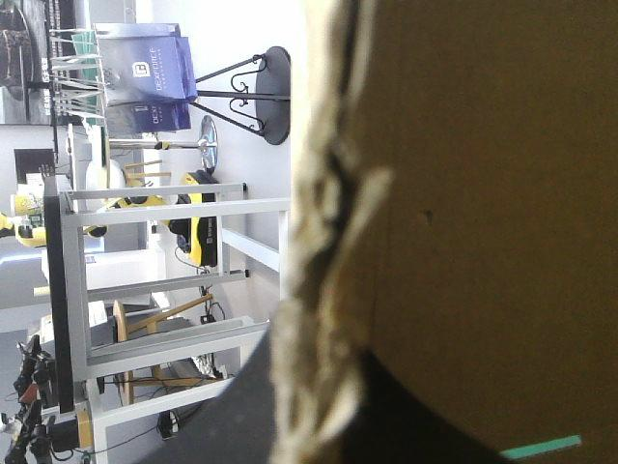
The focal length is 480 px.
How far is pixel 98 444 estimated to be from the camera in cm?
236.9

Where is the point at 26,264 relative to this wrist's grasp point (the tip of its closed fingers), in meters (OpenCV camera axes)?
(-2.687, 0.510, 4.530)

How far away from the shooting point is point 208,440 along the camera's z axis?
6.3 centimetres

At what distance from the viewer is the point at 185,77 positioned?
304.8cm

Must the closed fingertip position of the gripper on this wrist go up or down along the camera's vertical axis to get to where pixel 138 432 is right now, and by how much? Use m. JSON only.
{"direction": "down", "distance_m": 1.426}

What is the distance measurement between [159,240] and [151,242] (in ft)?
0.320

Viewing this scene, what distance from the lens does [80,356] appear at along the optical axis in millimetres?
2359

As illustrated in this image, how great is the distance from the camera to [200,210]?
2433 mm

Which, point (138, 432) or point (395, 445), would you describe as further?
point (138, 432)

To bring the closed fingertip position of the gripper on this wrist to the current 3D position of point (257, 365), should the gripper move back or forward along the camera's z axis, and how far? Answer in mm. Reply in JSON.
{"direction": "back", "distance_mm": 35}

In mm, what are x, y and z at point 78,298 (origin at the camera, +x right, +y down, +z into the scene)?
(-1088, 433, 2315)

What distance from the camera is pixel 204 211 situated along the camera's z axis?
244.5 cm

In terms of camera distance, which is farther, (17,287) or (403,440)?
(17,287)

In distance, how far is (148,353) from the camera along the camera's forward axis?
8.622ft

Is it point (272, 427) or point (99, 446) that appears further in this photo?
point (99, 446)

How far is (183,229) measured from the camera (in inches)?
199.44

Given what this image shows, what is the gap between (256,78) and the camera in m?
3.503

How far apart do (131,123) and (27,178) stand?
154.9 centimetres

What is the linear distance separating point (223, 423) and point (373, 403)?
22mm

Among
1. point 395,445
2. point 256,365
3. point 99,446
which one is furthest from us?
point 99,446

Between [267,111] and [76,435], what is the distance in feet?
7.511

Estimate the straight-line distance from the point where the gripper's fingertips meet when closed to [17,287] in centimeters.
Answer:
539.6

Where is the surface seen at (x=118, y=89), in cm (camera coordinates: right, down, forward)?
(-114.8, -73.1, 295.5)

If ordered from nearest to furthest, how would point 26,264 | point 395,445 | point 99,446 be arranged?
point 395,445 < point 99,446 < point 26,264

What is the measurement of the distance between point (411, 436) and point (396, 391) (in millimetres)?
14

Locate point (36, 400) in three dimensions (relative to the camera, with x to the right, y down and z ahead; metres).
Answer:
(-1.319, 0.945, 2.367)

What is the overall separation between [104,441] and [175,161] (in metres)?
3.670
